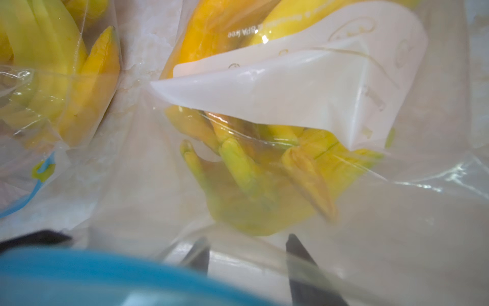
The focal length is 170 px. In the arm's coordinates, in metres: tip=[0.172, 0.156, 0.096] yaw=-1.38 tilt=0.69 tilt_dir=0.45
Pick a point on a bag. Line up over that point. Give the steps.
Bag: at (58, 79)
Spot straight below the gripper: (263, 217)
Gap right in the picture ≈ -0.220 m
Gap up in the picture ≈ 0.136 m
Picture right, in the arm's axes = (cos(yaw), sin(yaw)) = (cos(-1.38), sin(-1.38)) = (0.190, -0.982)
Picture up, in the arm's axes = (-sin(yaw), cos(yaw)) = (0.982, 0.190)
Move = gap right × picture right + gap up × picture up = -0.220 × (0.190, -0.982) + 0.136 × (0.982, 0.190) = (0.092, 0.242) m
Target = tip + move = (0.172, 0.156) + (0.092, 0.242) = (0.264, 0.398) m
Length of the move = √(0.092² + 0.242²) = 0.259 m
Lined up before moving (within 0.02 m)? 0.259 ≥ 0.02, so no
